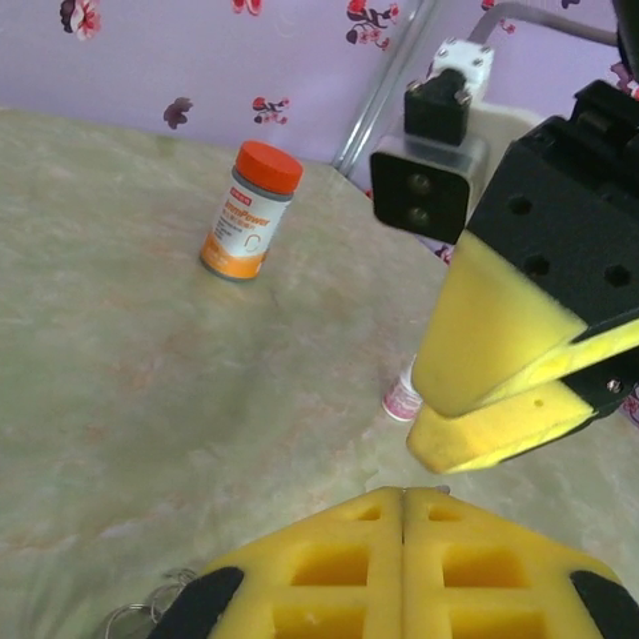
object width the pill bottle at (266,173) - 1.9 in
estimated depth of the pill bottle at (266,173) - 15.8 in
the pill bottle at (266,173) longest dimension - 4.5 in
